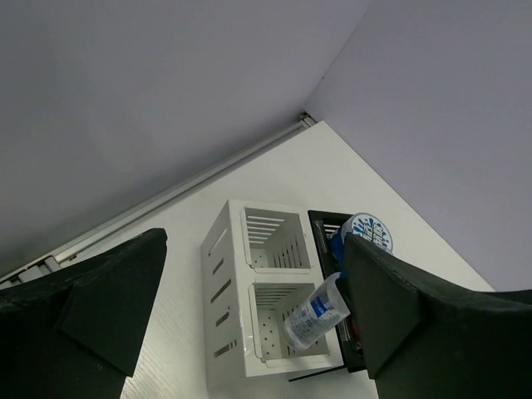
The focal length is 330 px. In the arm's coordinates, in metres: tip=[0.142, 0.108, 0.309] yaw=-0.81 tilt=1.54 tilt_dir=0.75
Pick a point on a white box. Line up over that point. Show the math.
White box: pixel (249, 307)
Spot straight below the gripper: (145, 361)
Error right in the image: about 0.071 m
Error up in the image: about 0.034 m
Image right, in the arm's axes = (cos(yaw), sin(yaw)) = (cos(-0.81), sin(-0.81)) = (0.689, -0.724)
Image up, in the arm's axes = (-sin(yaw), cos(yaw)) = (0.724, 0.689)
Move = error right * image right + error up * image up = 0.071 * (0.689, -0.724) + 0.034 * (0.724, 0.689) = (0.074, -0.028) m
Target = tip + move = (0.142, 0.108) + (0.074, -0.028) = (0.216, 0.080) m
Distance to move = sqrt(0.074^2 + (-0.028)^2) = 0.079 m
Lined up before the move (within 0.02 m)? 0.079 >= 0.02, so no
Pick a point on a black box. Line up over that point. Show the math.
Black box: pixel (326, 223)
Spot straight below the gripper: (145, 361)
Error right in the image: about 0.174 m
Error up in the image: about 0.163 m
Image right, in the arm's axes = (cos(yaw), sin(yaw)) = (cos(-0.81), sin(-0.81)) = (0.689, -0.724)
Image up, in the arm's axes = (-sin(yaw), cos(yaw)) = (0.724, 0.689)
Move = error right * image right + error up * image up = 0.174 * (0.689, -0.724) + 0.163 * (0.724, 0.689) = (0.238, -0.014) m
Target = tip + move = (0.142, 0.108) + (0.238, -0.014) = (0.380, 0.094) m
Distance to move = sqrt(0.238^2 + (-0.014)^2) = 0.238 m
Lined up before the move (within 0.02 m)? 0.238 >= 0.02, so no
